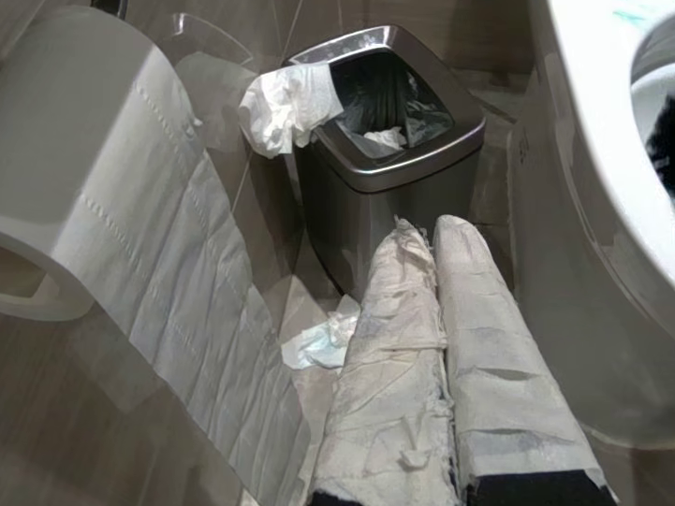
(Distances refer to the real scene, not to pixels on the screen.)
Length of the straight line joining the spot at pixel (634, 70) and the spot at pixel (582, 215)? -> I get 168mm.
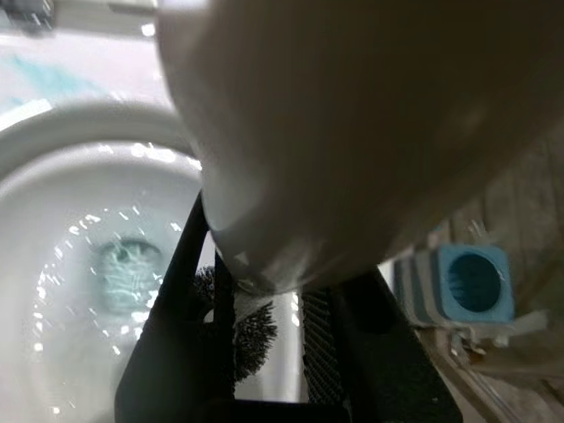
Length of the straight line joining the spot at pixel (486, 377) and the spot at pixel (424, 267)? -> I get 229mm.
